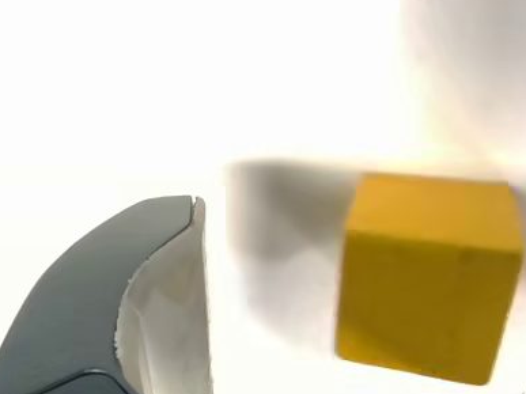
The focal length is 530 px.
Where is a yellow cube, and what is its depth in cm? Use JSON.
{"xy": [428, 276], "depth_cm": 12.1}
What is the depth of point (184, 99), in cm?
16.4
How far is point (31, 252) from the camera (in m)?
0.227
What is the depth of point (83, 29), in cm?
16.5
